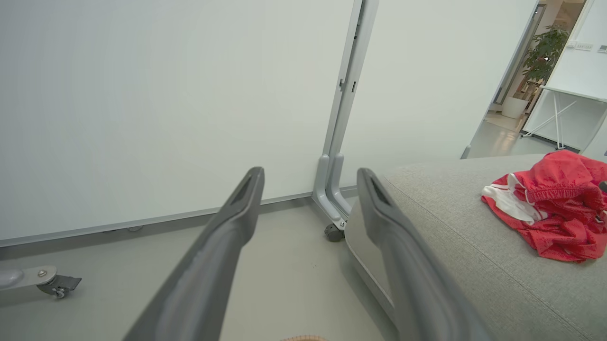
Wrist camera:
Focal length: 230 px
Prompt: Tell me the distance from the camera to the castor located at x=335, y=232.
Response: around 76.1 cm

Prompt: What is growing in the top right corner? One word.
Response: Plant

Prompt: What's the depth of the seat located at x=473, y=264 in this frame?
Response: around 36.2 cm

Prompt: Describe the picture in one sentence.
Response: Two grey gripper fingers point towards white wheeled boards on a pale floor, with a crumpled red and white garment lying on a grey upholstered surface to the right.

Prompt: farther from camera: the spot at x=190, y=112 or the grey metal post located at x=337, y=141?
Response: the grey metal post located at x=337, y=141

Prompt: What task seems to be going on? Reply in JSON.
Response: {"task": "possibly picking up or tidying a crumpled garment"}

